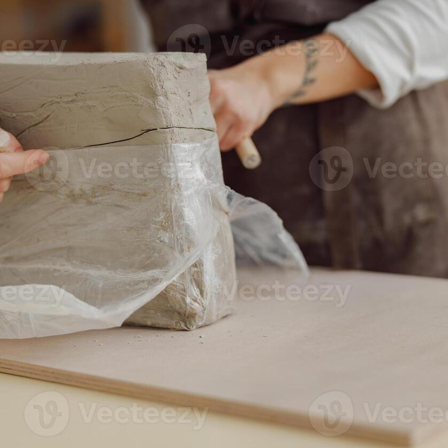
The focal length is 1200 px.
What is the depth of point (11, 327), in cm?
104.9
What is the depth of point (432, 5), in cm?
125.5
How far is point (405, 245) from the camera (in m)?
1.362
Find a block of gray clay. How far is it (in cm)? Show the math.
Pixel: (99, 201)
Opposite edges: (28, 55), (200, 324)
Size in pixels = √((200 - 28)² + (324 - 55)²) = 319 px
True size ≈ 29.0 cm
Depth = focal length · true size / size in pixels = 1200 · 29.0 / 319 = 109.1 cm
